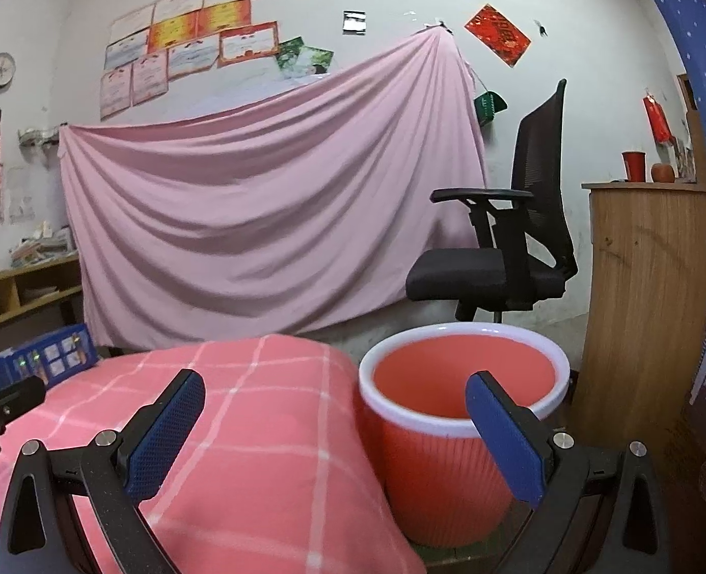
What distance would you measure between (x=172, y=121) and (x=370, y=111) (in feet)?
2.649

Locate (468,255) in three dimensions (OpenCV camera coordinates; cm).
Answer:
(35.6, -9.5, 91.7)

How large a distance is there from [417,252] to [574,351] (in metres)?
0.861

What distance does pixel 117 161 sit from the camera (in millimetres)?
977

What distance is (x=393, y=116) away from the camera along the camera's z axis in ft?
3.646

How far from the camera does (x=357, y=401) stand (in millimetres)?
370

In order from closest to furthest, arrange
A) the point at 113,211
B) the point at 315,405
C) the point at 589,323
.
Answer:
1. the point at 315,405
2. the point at 589,323
3. the point at 113,211

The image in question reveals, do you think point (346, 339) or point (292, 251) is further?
point (346, 339)

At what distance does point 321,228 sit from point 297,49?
80.8 centimetres

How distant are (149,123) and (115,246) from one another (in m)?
0.539

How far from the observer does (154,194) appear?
1035mm

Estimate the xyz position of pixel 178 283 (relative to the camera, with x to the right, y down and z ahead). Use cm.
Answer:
(-68.4, -1.3, 109.6)

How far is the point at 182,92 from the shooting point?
3.337 ft

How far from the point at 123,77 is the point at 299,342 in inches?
61.15

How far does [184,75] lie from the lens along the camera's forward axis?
998 mm

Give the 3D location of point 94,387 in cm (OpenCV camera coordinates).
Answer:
(-36.4, 14.7, 31.5)

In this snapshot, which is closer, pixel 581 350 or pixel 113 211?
pixel 113 211

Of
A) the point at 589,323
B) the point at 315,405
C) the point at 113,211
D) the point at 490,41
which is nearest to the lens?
the point at 315,405

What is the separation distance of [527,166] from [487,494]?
0.969 meters

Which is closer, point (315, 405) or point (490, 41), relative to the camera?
point (315, 405)

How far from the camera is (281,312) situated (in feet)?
3.882

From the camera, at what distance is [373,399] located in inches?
12.42

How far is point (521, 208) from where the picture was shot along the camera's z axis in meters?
0.560
